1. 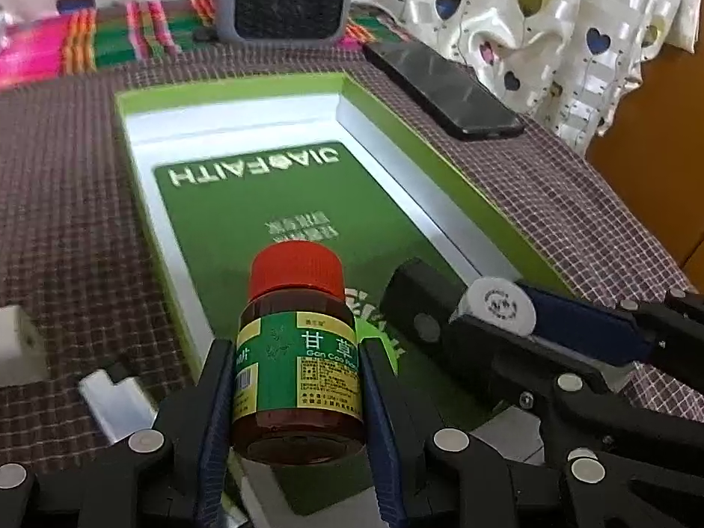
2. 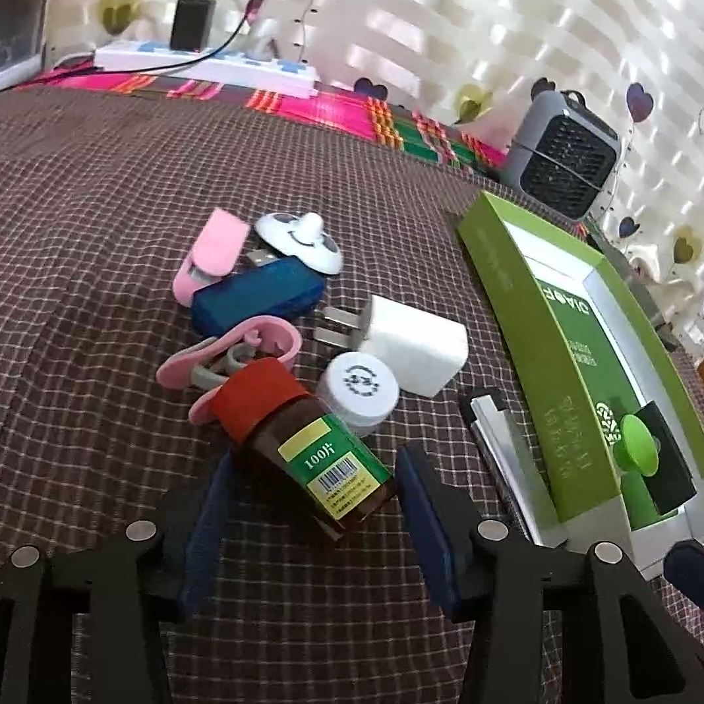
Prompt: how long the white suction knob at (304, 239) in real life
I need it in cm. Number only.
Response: 4.2

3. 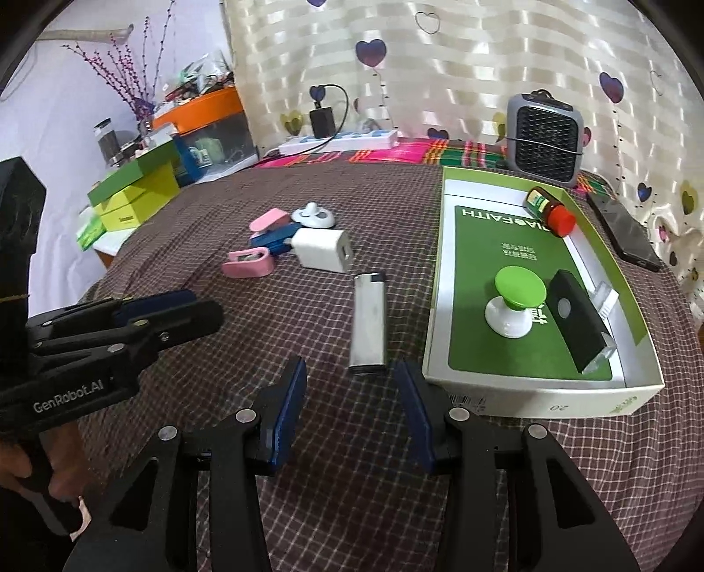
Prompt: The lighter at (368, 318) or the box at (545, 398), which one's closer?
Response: box

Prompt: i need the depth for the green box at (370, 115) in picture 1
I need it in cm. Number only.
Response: 26.6

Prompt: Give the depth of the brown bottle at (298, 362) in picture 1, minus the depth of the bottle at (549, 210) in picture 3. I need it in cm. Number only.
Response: -8.9

